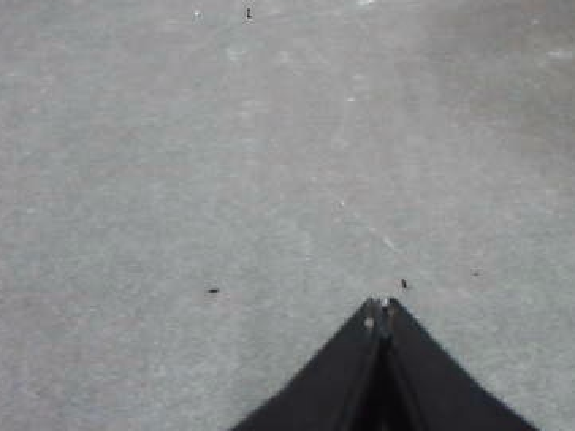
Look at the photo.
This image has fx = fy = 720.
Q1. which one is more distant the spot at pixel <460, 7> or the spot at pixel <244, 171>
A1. spot at pixel <460, 7>

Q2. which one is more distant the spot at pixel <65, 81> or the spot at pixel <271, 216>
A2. spot at pixel <65, 81>

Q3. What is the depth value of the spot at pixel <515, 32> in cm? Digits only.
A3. 42.1

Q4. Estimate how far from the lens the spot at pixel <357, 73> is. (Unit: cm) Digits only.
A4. 39.5

